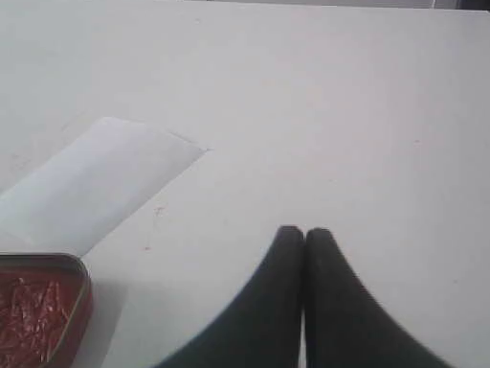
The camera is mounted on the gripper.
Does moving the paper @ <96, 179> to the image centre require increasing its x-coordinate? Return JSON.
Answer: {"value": "yes"}
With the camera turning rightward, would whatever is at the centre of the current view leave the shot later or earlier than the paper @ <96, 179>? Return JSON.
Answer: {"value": "later"}
